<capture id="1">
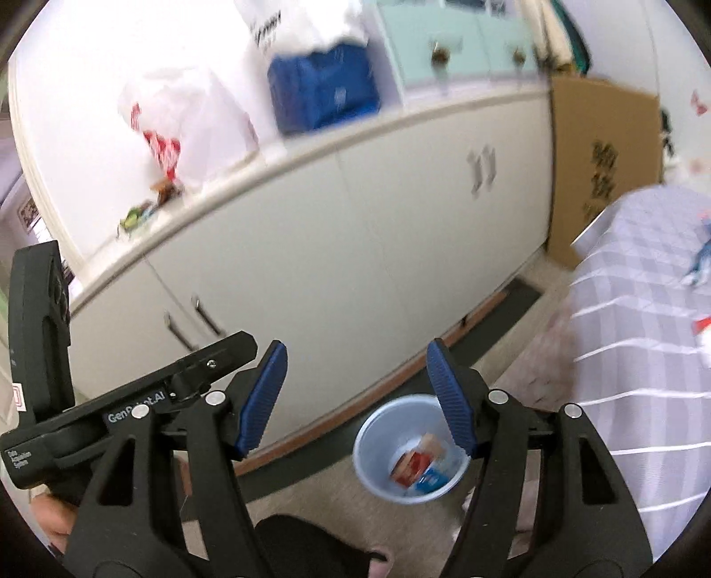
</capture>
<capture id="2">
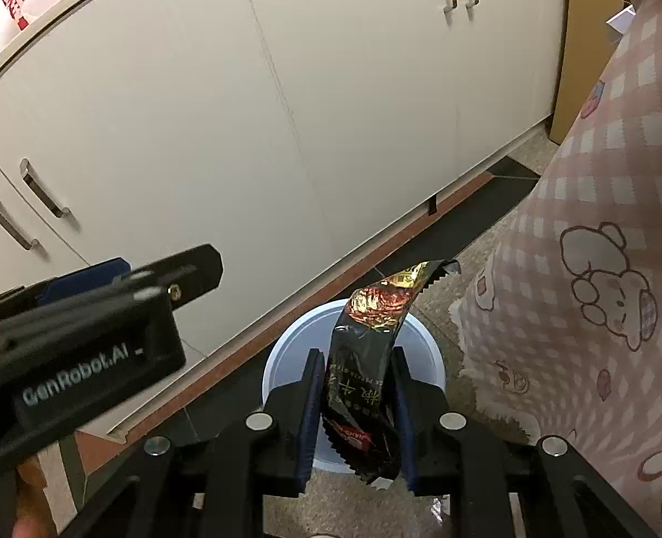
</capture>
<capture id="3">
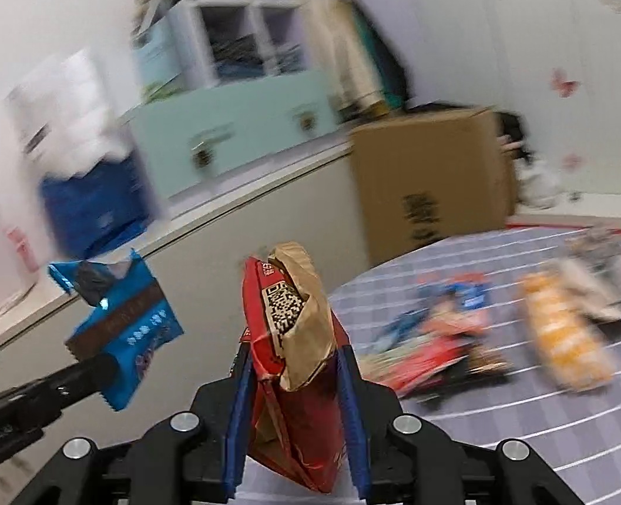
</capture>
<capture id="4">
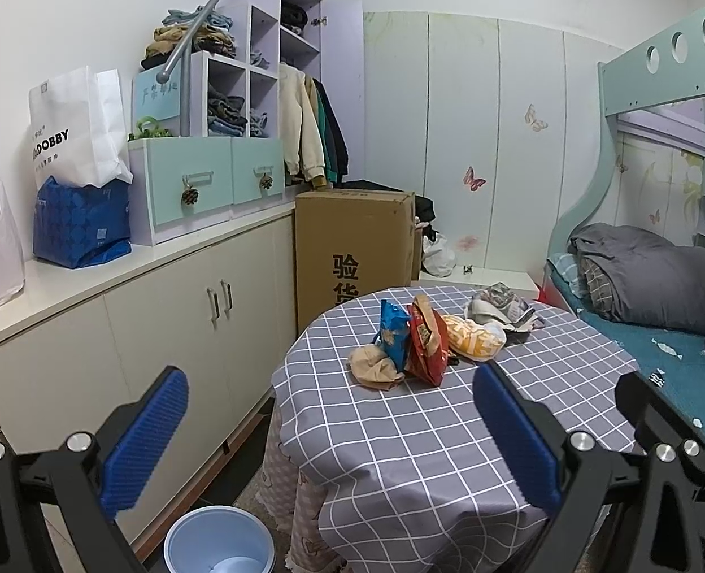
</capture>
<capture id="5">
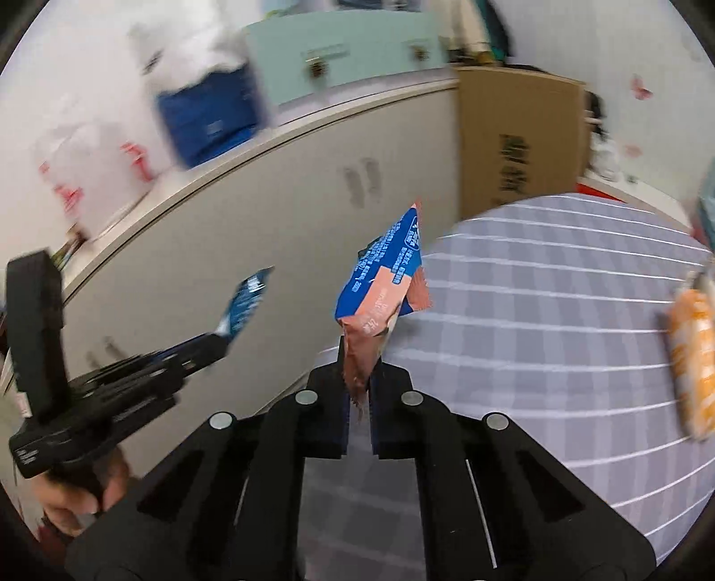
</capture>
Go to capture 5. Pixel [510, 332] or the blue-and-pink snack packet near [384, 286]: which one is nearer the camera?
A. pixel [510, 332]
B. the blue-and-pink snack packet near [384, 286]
B
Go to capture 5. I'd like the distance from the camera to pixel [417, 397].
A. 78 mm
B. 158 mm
A
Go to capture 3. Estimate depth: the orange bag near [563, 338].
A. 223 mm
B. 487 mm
A
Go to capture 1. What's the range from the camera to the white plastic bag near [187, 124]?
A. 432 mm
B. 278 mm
A
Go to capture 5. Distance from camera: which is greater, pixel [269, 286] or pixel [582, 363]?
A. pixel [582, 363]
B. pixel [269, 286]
B
